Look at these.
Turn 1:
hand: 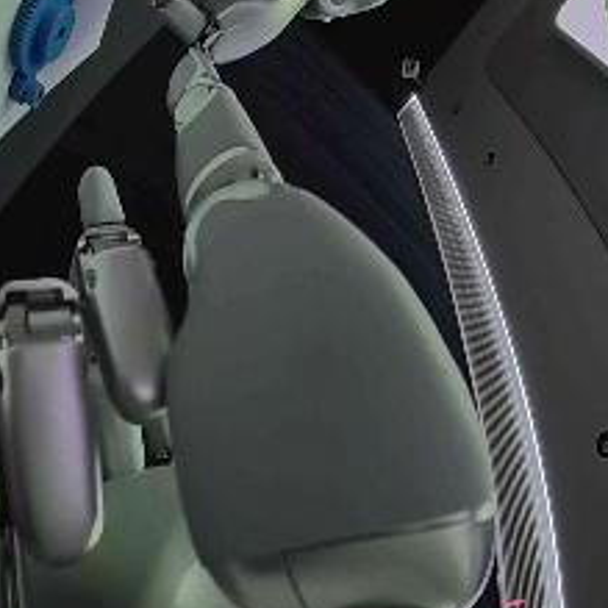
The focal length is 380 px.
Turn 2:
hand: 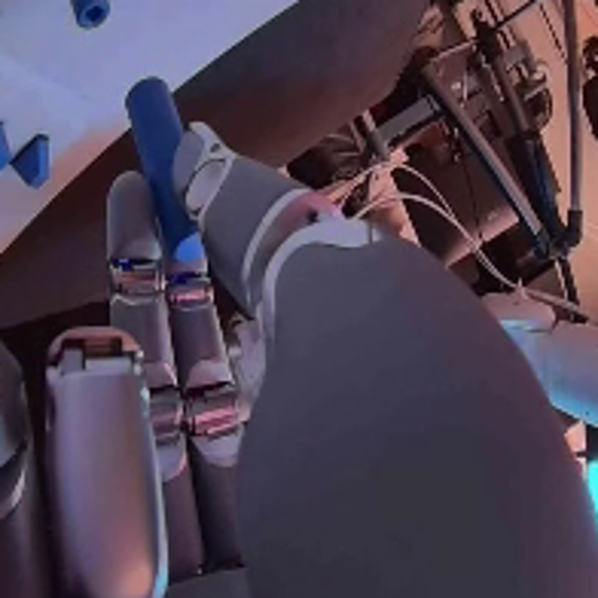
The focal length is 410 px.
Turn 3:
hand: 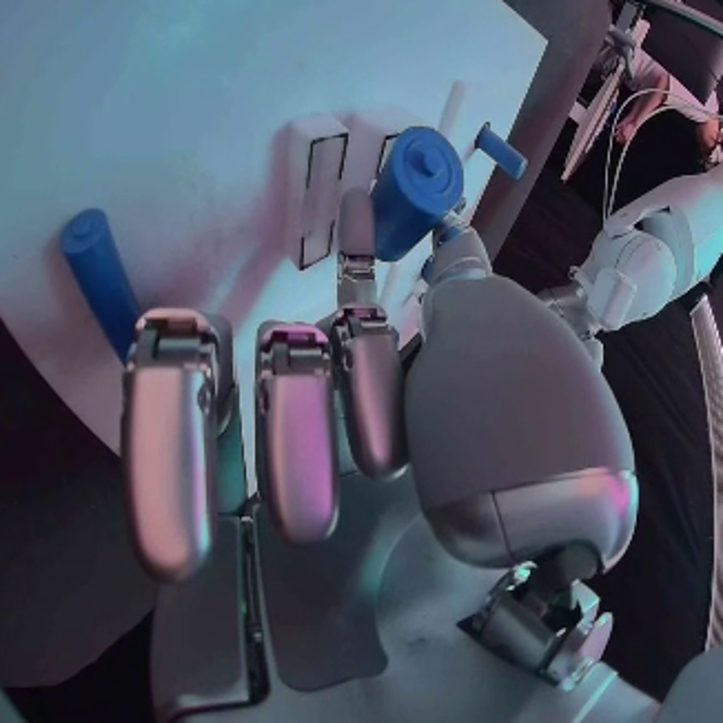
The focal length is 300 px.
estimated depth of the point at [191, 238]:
3.9 inches
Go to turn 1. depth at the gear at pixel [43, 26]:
6.4 inches
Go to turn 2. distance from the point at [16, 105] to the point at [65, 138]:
2.2 inches
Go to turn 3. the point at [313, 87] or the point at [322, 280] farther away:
the point at [322, 280]
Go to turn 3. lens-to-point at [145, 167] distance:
2.8 inches
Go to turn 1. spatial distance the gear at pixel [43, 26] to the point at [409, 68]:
109.7 inches
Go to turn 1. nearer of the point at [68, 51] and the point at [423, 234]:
the point at [68, 51]
